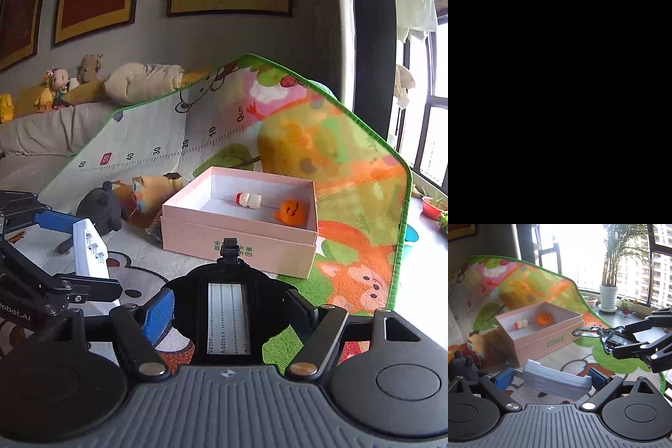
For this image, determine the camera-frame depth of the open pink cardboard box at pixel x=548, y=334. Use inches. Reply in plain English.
Relative to the camera, the open pink cardboard box at pixel x=548, y=334 sits at a depth of 11.4 inches.
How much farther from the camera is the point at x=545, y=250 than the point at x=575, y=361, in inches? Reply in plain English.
Taking the point at x=575, y=361 as the reference, the point at x=545, y=250 is farther away by 95.4 inches.
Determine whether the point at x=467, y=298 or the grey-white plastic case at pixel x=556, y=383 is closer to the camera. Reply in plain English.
Of the point at x=467, y=298 and the grey-white plastic case at pixel x=556, y=383, the camera is closer to the grey-white plastic case at pixel x=556, y=383.
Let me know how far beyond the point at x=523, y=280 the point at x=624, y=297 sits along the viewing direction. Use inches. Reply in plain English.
Measured from the camera, the point at x=624, y=297 sits behind the point at x=523, y=280 by 54.4 inches.
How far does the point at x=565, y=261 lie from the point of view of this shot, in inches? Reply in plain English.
The camera's distance to the point at x=565, y=261 comes out to 103.5 inches.
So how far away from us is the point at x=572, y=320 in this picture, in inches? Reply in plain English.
The distance from the camera to the point at x=572, y=320 is 12.7 inches.
